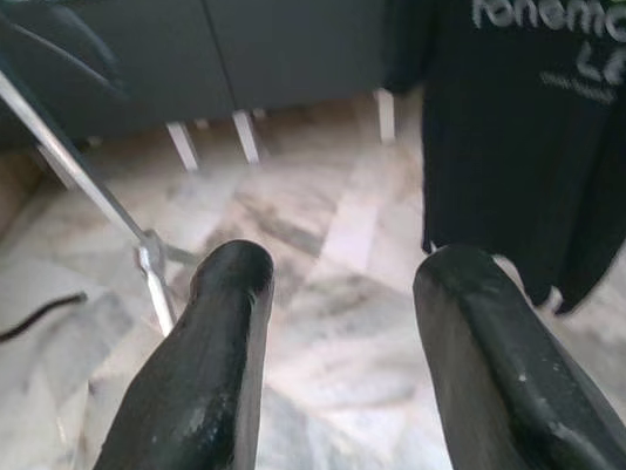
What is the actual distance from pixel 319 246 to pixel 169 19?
58.9 cm

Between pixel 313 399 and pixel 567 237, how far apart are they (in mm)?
499

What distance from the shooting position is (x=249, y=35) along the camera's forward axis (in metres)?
1.03

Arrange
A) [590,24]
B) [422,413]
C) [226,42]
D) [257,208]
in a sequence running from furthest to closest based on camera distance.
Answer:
[257,208], [226,42], [422,413], [590,24]

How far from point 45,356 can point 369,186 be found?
2.830 feet

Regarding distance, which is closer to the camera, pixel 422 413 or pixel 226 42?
pixel 422 413

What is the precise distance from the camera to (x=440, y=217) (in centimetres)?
79.3

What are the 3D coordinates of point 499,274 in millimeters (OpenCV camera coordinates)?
(38, 8, 95)

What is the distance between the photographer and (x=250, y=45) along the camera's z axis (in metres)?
1.04

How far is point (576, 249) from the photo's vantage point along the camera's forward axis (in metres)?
0.64

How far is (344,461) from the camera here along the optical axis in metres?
0.76

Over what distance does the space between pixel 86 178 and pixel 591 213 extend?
0.65 m

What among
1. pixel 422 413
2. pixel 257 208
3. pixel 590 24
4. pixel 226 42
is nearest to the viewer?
pixel 590 24

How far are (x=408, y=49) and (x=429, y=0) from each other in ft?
0.21

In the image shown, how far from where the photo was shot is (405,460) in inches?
29.32

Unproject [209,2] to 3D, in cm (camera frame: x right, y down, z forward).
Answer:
(-21.3, -47.6, 97.6)

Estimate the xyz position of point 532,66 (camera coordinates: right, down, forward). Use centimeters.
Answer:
(24.1, -18.4, 51.9)

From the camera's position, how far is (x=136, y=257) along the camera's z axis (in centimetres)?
72.0

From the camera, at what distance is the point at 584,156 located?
0.54 meters

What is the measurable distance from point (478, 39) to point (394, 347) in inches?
21.98

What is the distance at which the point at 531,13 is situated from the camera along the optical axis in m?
0.49

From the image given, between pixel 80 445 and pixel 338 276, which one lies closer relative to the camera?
pixel 80 445

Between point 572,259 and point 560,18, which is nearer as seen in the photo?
point 560,18
